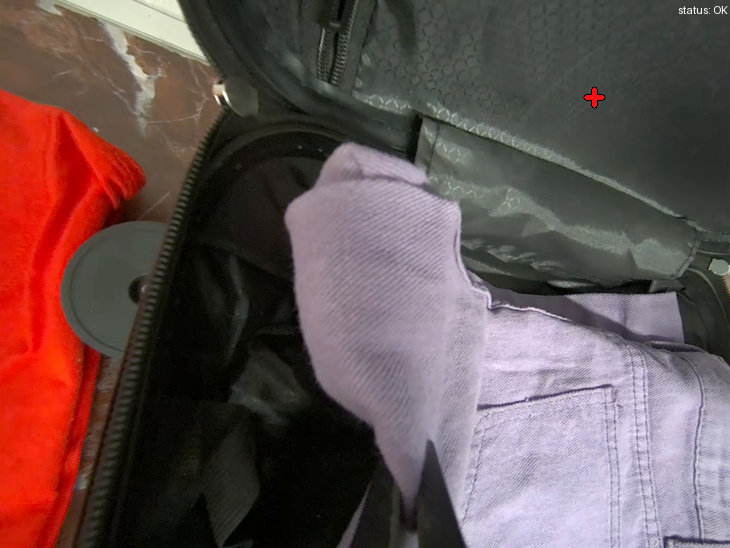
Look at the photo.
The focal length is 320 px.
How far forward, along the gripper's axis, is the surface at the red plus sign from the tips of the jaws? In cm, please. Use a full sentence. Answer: To be level with the surface at the red plus sign, the gripper must still advance 9 cm.
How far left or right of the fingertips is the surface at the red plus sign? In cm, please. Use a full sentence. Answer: The off-center distance of the surface at the red plus sign from the gripper centerline is 8 cm right.
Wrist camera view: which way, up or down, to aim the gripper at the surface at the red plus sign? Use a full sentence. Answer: For the jaws to point directly at the surface at the red plus sign, the camera frame direction is up.
